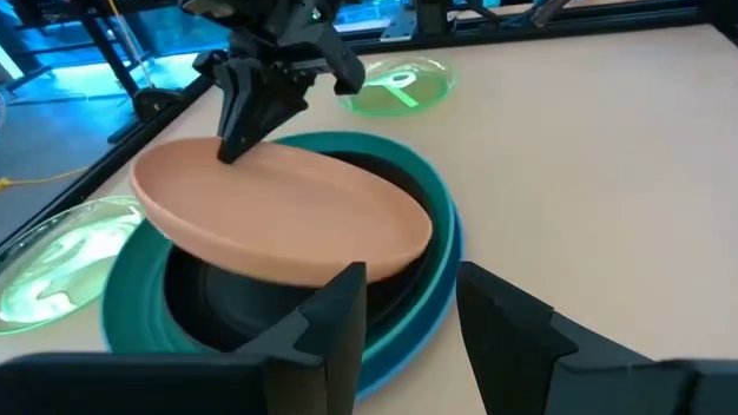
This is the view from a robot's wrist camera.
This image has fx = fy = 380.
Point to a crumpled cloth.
I'd need a view that shows the crumpled cloth, and this one doesn't.
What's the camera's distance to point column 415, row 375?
About 21.9 cm from the camera.
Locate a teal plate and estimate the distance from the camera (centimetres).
column 129, row 294, 27.2 cm
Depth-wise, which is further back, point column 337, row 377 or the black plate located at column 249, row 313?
The black plate located at column 249, row 313 sits farther back.
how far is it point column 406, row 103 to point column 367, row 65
Just about 14.8 cm.
